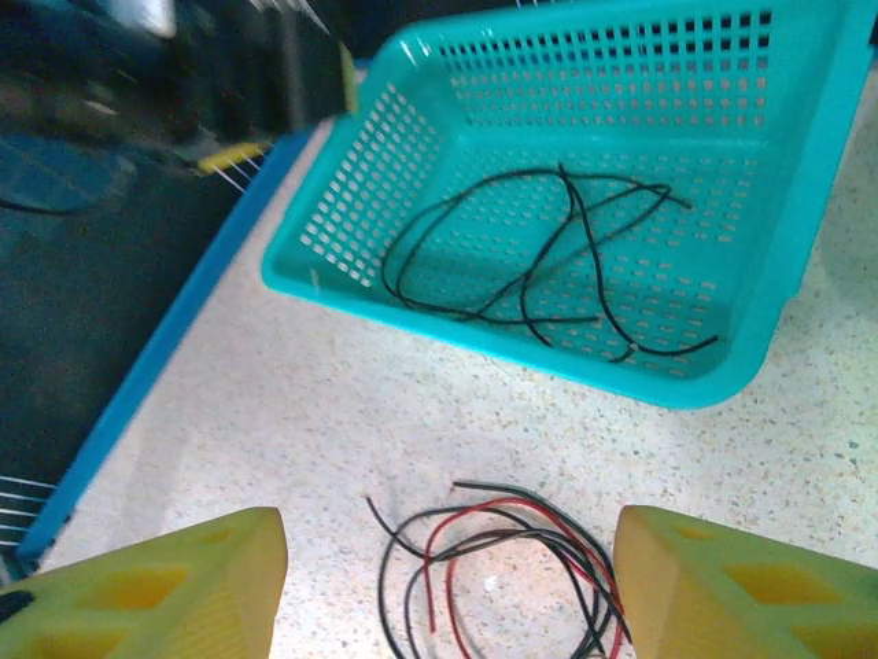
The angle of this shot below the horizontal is 51 deg.
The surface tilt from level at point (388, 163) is 77 deg.
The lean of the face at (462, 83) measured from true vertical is 12 deg.
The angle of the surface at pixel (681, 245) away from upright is 86 deg.
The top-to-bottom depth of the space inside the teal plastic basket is 10.3 cm.
